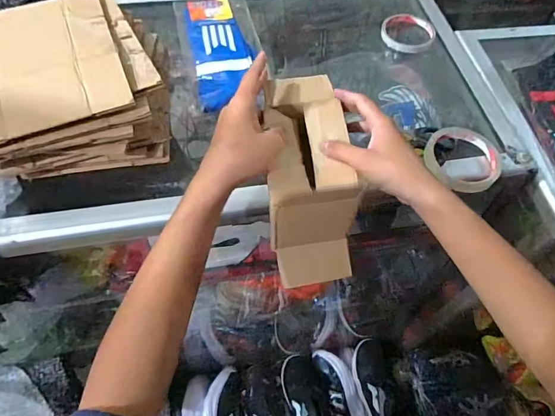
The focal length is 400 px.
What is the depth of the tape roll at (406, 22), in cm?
63.6
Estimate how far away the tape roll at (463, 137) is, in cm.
48.6
